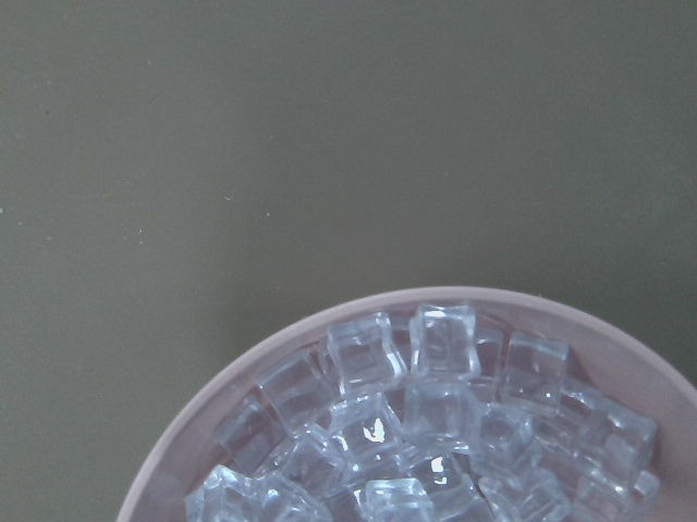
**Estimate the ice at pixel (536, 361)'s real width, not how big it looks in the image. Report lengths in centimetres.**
2.1

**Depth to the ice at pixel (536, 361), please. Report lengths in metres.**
0.185

